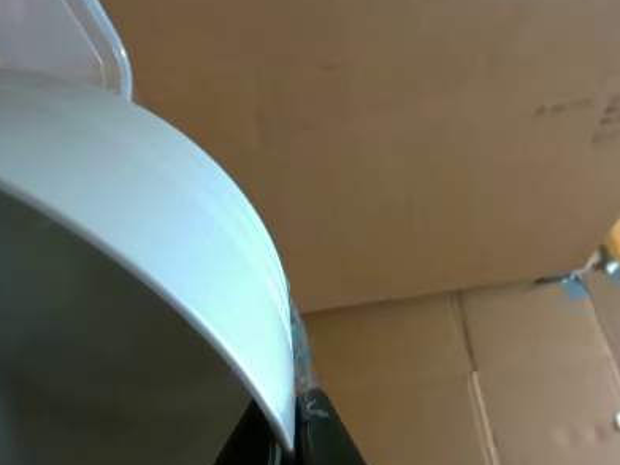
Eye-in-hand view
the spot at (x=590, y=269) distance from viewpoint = 126.2 centimeters.
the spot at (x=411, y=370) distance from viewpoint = 124.9 centimeters.
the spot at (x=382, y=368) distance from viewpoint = 126.1 centimeters.
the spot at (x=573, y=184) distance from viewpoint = 90.6 centimeters.
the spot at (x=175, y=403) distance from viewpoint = 13.4 centimeters.
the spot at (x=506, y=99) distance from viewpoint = 70.8 centimeters.
